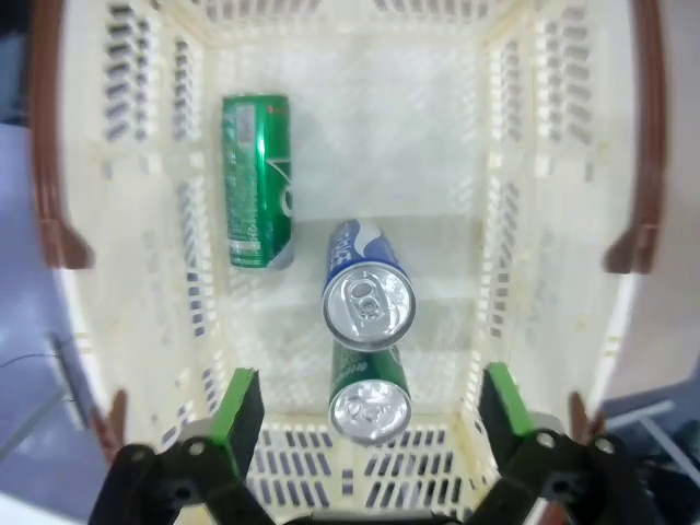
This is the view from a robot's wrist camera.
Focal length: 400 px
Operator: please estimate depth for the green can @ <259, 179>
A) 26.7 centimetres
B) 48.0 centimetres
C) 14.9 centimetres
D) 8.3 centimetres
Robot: A
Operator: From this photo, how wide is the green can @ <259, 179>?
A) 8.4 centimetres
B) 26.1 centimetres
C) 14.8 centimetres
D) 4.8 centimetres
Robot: D
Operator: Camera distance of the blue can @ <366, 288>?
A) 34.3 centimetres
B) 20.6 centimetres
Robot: B
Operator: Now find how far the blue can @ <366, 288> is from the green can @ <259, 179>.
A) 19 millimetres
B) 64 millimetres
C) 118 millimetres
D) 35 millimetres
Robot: C
